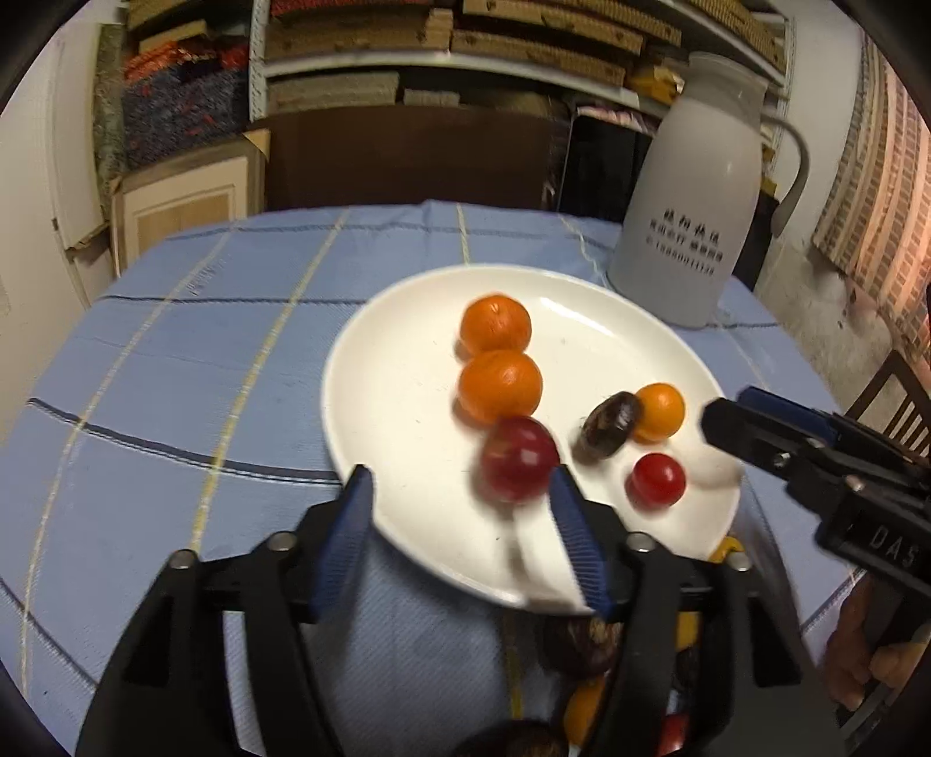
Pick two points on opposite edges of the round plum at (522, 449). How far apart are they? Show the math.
Physical size ≈ 3.9 cm
Opposite edges: (497, 501), (536, 421)
Size in the image = √((536 − 497)² + (501 − 421)²) = 89 px
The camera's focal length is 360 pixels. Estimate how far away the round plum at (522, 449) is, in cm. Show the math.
Depth = focal length × physical size ÷ size in the image = 360 × 3.9 ÷ 89 = 15.8 cm
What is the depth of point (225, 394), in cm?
20.4
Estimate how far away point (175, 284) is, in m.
0.293
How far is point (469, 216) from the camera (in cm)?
45.5
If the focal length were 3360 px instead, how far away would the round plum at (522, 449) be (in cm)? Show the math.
Depth = focal length × physical size ÷ size in the image = 3360 × 3.9 ÷ 89 = 147.2 cm
